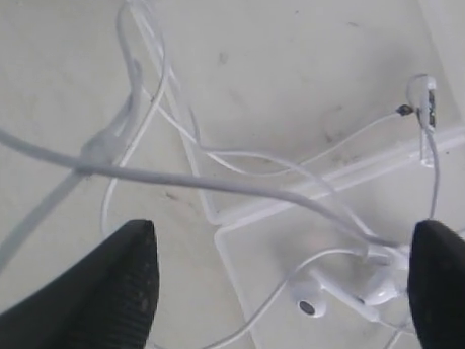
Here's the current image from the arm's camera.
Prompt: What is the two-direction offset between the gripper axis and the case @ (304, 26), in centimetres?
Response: 0.9 cm right, 3.6 cm up

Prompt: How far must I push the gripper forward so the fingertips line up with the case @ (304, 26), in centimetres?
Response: 10.8 cm

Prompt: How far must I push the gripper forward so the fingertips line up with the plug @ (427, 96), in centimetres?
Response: 9.7 cm

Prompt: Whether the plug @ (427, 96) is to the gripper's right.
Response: Yes

